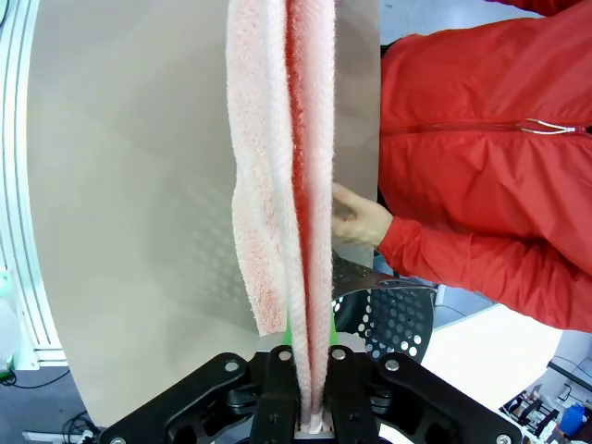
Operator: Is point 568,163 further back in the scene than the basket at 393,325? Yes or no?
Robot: no
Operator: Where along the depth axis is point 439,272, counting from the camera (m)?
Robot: approx. 0.445 m
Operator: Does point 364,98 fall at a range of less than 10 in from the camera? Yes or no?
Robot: no
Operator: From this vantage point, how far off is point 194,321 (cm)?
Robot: approx. 53.3 cm
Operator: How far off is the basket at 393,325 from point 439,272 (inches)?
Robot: approx. 6.2 in
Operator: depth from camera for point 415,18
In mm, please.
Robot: approx. 1495 mm
